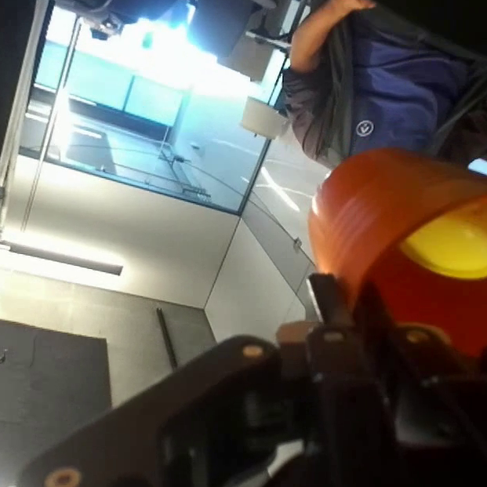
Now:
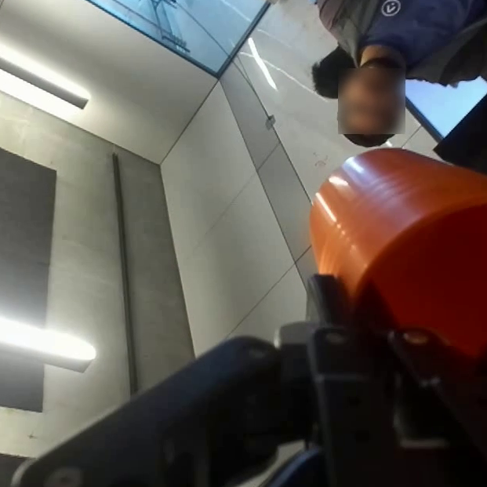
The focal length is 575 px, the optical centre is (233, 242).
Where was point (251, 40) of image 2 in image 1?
[264, 170]
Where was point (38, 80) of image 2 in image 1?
[74, 259]
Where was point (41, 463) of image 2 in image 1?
on the gripper
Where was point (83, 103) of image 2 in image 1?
[119, 269]
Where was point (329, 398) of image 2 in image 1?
on the gripper
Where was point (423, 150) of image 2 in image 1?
hidden
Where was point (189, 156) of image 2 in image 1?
[229, 294]
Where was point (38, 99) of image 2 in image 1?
[79, 276]
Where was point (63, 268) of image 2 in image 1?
hidden
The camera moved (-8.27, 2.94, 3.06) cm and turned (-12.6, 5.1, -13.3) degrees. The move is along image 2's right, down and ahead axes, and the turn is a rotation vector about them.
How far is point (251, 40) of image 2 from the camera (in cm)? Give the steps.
Match in image 1: (264, 170)
Lens distortion: small
Without the rotation = (264, 170) rotated by (12.6, -5.1, 13.3) degrees = (245, 41)
Disparity in x = 245 - 251 = -6 px, too small to triangulate
Depth by eye ≈ 524.3 cm
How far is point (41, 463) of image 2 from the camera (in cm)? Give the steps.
Match in image 1: it moves with the camera, so can't triangulate
Depth by eye ≈ 8.9 cm
